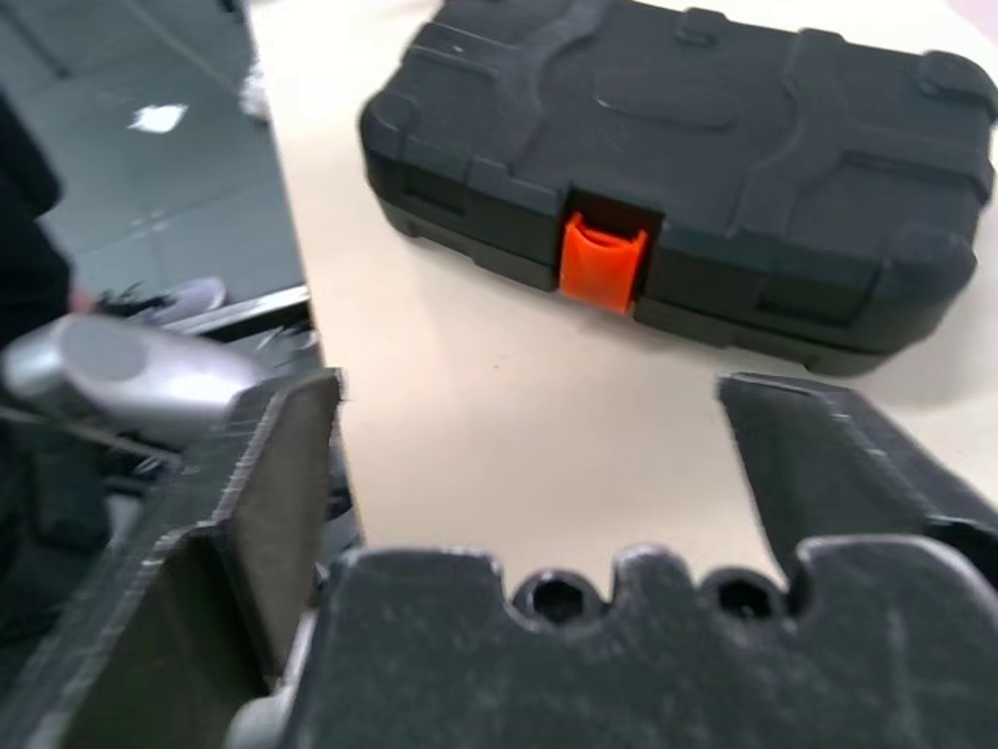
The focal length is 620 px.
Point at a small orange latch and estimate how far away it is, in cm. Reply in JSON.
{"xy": [601, 261], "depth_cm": 23.2}
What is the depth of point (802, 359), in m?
0.24
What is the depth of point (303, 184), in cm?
31.7
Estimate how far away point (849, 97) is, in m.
0.24
